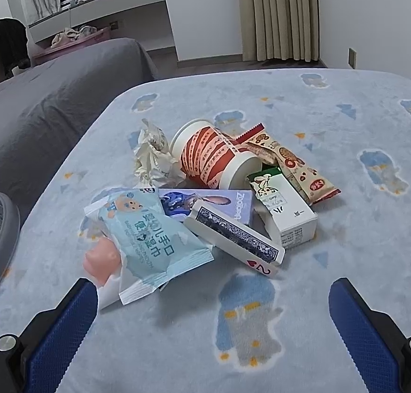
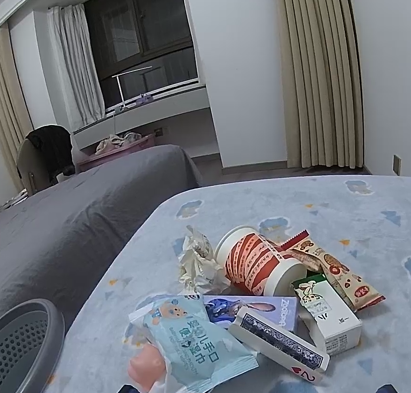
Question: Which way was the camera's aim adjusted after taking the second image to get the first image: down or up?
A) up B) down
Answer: B

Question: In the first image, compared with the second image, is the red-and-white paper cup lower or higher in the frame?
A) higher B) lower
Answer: A

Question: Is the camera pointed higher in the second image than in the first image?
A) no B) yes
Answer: B

